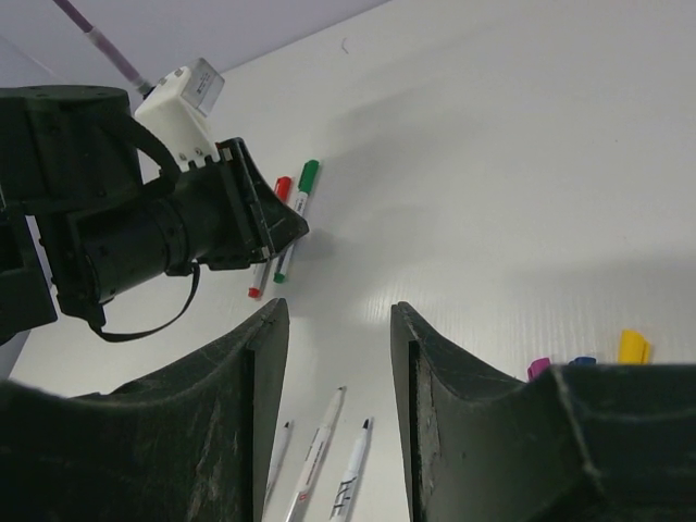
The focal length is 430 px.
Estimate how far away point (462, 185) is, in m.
0.359
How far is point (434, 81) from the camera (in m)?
0.432
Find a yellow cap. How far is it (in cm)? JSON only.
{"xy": [634, 348], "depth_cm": 24.1}
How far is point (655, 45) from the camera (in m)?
0.327
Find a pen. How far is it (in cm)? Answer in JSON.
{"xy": [346, 488], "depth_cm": 29.0}
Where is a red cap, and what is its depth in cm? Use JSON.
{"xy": [284, 184], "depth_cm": 46.5}
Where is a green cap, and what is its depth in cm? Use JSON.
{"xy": [310, 169], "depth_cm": 45.4}
